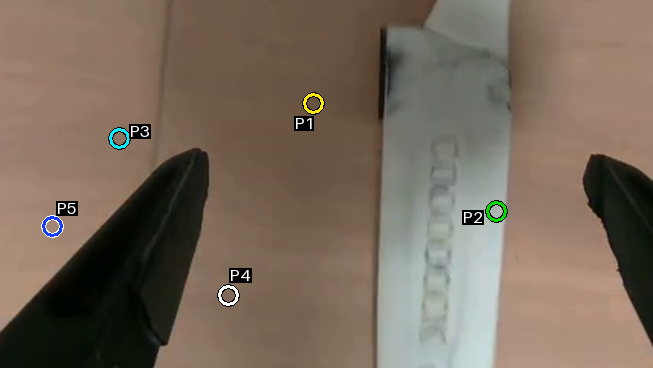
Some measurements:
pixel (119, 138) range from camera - 19.4 cm.
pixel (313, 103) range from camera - 19.4 cm.
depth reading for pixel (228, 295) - 19.6 cm.
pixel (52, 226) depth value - 19.4 cm.
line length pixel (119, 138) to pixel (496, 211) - 14.4 cm.
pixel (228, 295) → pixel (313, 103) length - 8.1 cm.
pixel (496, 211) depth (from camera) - 18.3 cm.
